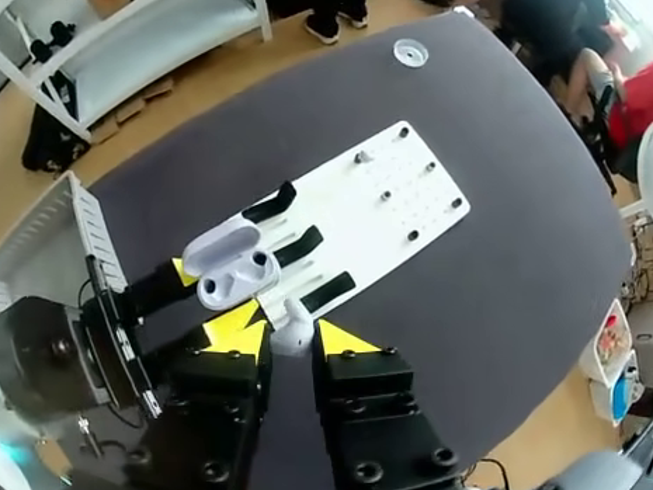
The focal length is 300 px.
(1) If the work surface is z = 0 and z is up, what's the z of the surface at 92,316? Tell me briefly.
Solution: The surface at 92,316 is 7.8 inches above the work surface.
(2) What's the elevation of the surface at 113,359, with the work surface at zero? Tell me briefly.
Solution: Measured up from the work surface, the surface at 113,359 is at 7.8 inches.
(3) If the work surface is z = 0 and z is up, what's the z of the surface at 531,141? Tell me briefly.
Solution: The surface at 531,141 is 0.0 inches above the work surface.
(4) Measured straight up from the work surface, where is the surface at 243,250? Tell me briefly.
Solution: Measured up from the work surface, the surface at 243,250 is at 7.5 inches.
